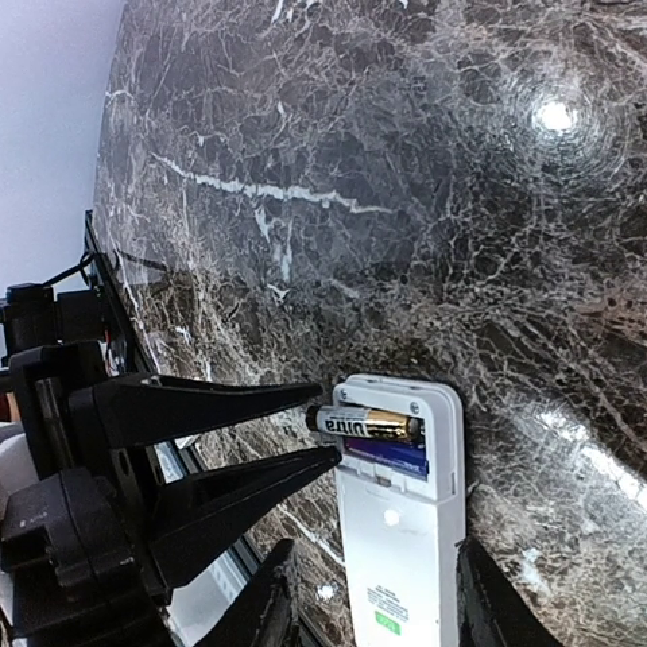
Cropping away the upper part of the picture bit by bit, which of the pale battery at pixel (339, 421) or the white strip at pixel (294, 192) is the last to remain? the pale battery
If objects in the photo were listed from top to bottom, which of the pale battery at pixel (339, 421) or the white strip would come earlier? the white strip
